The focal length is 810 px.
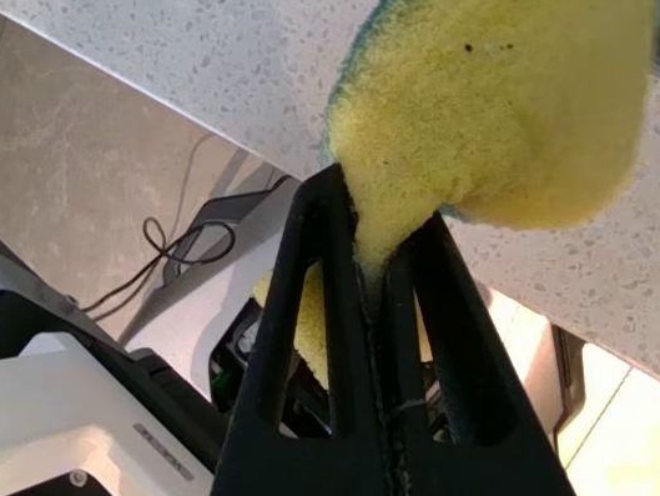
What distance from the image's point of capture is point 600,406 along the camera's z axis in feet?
3.947

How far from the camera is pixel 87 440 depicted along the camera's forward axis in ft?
1.257

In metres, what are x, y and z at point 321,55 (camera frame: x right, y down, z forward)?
(-0.004, -0.079, 0.329)

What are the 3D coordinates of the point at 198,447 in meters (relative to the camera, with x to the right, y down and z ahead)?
(-0.072, 0.109, 0.437)

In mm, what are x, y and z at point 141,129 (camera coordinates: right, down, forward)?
(-337, -210, 1407)

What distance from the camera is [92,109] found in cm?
144.3

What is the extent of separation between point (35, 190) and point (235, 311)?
0.634 metres

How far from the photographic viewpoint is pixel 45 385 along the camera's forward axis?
1.216ft

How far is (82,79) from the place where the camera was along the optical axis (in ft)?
4.732

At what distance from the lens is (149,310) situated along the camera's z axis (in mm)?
1164

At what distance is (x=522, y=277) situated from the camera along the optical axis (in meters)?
0.316

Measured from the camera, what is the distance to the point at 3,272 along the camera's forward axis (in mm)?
443

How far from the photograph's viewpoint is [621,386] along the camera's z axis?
119.4 centimetres
